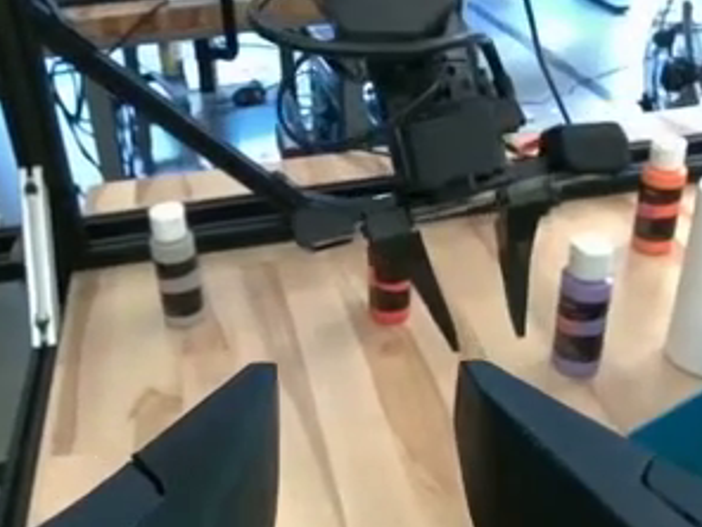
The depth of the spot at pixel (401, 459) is 48 centimetres.
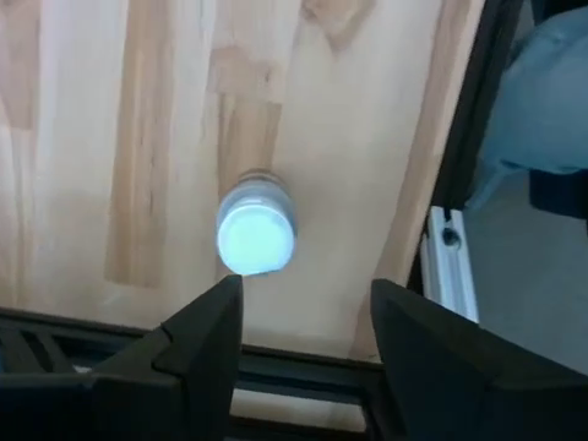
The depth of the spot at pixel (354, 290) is 25 centimetres.
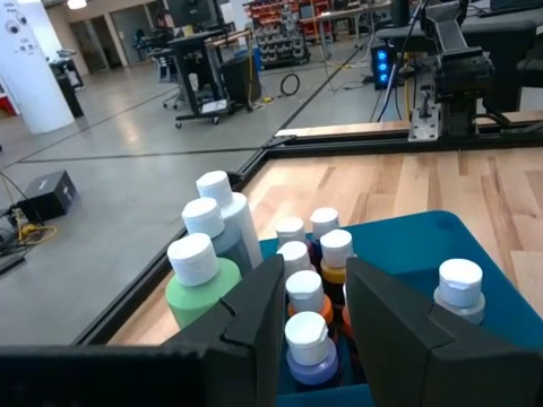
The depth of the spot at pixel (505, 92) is 86 centimetres.
